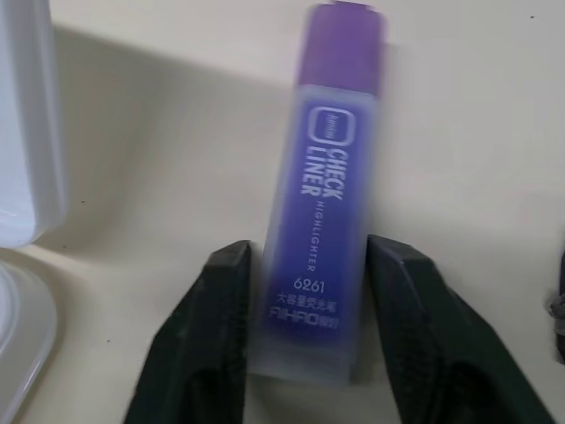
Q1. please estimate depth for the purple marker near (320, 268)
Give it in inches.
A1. About 3.4 inches from the camera.

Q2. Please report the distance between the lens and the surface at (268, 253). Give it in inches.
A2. Roughly 3.5 inches.

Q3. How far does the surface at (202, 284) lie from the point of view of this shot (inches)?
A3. 2.8 inches, roughly.

